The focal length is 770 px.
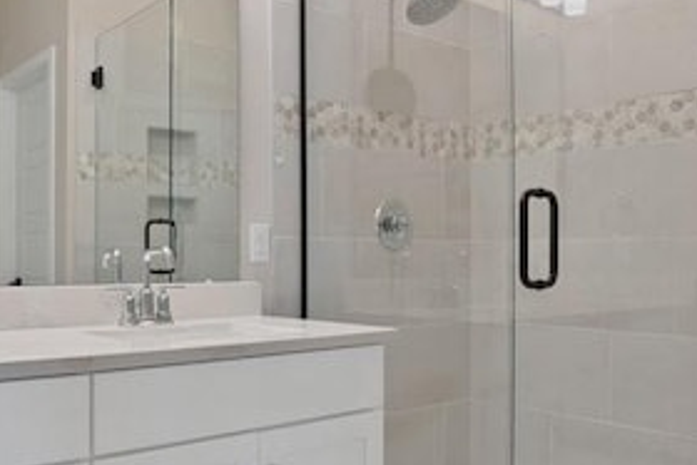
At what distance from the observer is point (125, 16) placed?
201 centimetres

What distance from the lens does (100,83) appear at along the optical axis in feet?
6.28

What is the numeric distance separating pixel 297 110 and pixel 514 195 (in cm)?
73

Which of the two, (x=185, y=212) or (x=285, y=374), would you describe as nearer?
(x=285, y=374)

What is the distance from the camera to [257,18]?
2318 millimetres

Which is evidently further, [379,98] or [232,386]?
[379,98]

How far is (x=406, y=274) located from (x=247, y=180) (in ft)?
2.08

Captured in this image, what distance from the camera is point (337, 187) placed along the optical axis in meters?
2.44

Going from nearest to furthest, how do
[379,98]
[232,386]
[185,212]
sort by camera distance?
[232,386] < [185,212] < [379,98]

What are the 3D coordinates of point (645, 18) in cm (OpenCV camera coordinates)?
(87, -63, 248)

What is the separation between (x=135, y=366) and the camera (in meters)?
1.36

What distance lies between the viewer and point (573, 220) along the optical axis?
262cm

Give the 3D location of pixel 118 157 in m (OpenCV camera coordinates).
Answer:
(-0.61, -0.20, 1.96)

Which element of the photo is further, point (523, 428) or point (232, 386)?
point (523, 428)

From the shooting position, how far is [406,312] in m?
2.55

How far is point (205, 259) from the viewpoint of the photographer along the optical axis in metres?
2.14

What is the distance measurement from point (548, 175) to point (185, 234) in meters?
1.26

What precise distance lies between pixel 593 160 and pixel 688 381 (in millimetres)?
723

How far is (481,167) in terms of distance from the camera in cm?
265

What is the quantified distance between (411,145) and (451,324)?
61 centimetres

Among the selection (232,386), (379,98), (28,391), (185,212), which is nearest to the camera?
(28,391)

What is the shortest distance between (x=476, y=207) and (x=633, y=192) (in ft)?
1.52

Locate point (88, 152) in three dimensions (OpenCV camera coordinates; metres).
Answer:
(-0.66, -0.20, 1.88)
